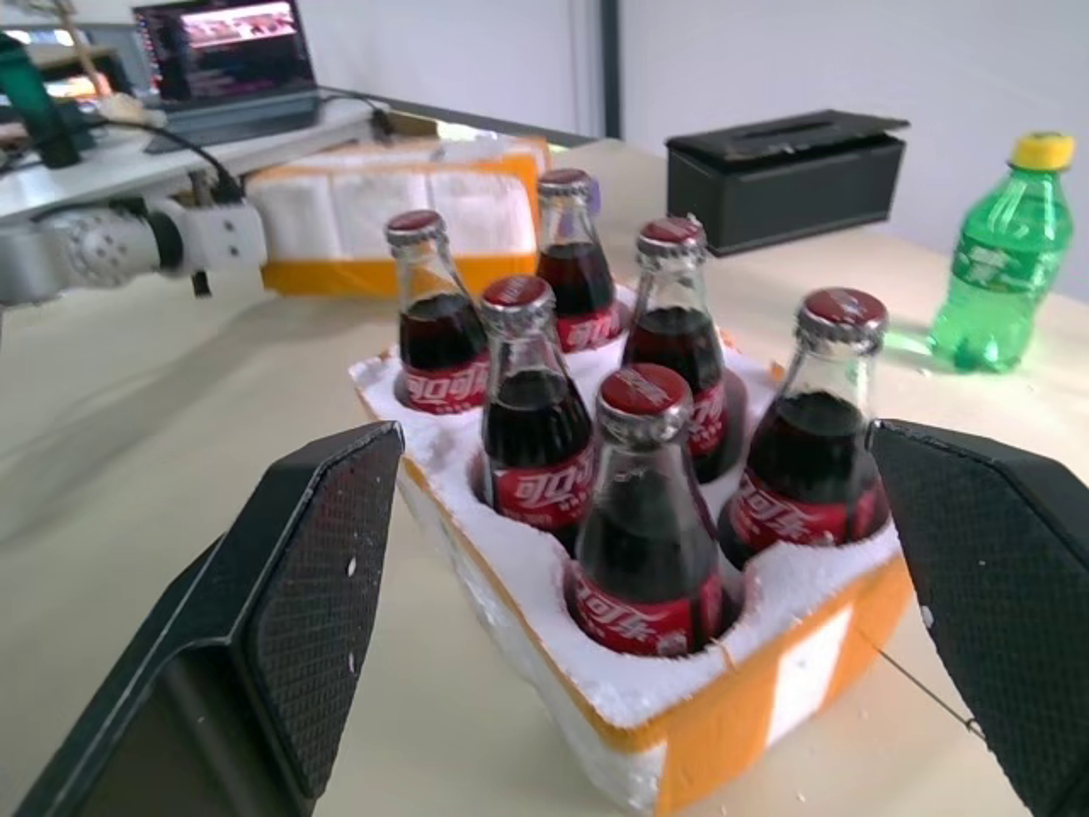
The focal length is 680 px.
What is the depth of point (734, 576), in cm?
26.4
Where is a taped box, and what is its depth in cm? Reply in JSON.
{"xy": [659, 731], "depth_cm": 20.0}
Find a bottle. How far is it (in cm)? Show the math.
Location: (1018, 230)
Edges: (961, 370), (1057, 133)
Size in pixels = √((1057 − 961)² + (370 − 133)²) = 256 px
Real size ≈ 16.1 cm
Depth = focal length × real size ÷ size in pixels = 680 × 16.1 ÷ 256 = 42.8 cm
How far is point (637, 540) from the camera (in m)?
0.205
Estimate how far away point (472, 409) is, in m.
0.338
